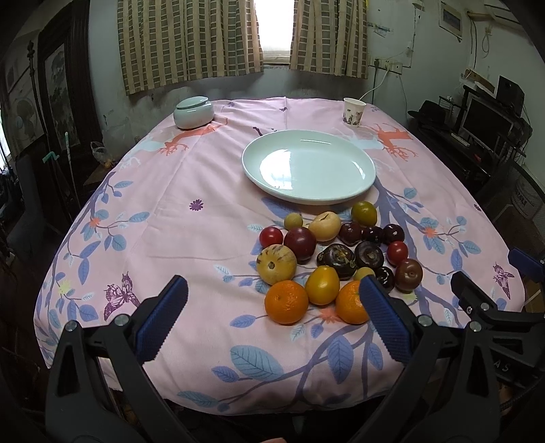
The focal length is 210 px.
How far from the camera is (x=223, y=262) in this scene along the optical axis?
0.255 m

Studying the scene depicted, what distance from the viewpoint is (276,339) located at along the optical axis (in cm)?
18.0

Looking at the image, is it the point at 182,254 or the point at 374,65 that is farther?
the point at 374,65

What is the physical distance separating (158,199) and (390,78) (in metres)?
1.493

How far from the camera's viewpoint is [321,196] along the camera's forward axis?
1.110 feet

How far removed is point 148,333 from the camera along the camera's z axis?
0.062 meters

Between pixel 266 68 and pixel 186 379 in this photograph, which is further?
pixel 266 68

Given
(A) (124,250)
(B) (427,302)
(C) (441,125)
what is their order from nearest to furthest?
1. (B) (427,302)
2. (A) (124,250)
3. (C) (441,125)

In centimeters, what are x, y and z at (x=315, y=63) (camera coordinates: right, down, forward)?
(23.9, -84.2, 91.2)

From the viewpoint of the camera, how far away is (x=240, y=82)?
1092mm

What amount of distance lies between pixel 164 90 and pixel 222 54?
50.5cm

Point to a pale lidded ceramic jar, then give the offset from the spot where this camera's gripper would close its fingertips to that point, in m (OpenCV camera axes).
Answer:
(193, 112), offset (-0.242, -0.353, 0.424)

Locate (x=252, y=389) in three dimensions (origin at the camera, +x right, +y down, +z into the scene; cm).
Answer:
(-1.8, 15.8, 14.2)

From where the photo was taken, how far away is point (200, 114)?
0.569 metres

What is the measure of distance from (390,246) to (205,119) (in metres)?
0.617

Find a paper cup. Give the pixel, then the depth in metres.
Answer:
(353, 112), 0.541 metres

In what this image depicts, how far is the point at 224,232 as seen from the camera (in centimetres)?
29.3

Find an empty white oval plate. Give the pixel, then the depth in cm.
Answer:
(308, 166), 40.4 cm

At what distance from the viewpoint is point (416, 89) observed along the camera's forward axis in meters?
1.023

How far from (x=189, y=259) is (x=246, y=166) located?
0.628ft
